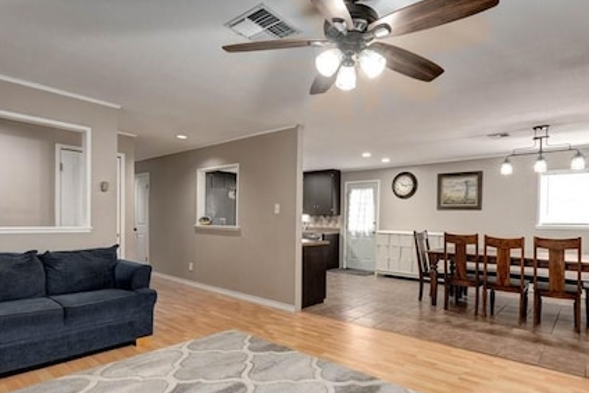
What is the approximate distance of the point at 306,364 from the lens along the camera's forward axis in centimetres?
285

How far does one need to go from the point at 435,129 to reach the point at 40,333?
472cm

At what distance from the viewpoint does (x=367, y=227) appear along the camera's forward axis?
8.20 m

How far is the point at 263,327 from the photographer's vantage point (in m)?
3.89

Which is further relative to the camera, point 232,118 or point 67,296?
point 232,118

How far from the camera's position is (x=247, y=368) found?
109 inches

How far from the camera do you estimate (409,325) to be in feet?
12.8

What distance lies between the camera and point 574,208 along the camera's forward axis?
221 inches

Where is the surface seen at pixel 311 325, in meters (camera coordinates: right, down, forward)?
(0.21, 1.49, 3.96)

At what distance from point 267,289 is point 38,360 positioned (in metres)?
2.73

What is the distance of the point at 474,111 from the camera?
3.92 m

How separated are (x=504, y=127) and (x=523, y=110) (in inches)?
28.8

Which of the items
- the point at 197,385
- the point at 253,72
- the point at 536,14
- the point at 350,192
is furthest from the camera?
the point at 350,192

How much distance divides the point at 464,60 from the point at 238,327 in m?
3.32

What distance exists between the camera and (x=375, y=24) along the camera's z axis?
1.70 meters

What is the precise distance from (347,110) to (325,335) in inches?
96.4

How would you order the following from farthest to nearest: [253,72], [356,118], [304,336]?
[356,118] → [304,336] → [253,72]

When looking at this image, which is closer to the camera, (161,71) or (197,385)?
(197,385)

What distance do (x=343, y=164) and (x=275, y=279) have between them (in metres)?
3.92

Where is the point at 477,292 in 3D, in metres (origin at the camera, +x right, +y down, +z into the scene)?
(2.29, 1.21, 4.31)

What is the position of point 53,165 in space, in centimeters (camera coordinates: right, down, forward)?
(-298, -35, 456)

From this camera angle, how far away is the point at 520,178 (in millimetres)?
6123
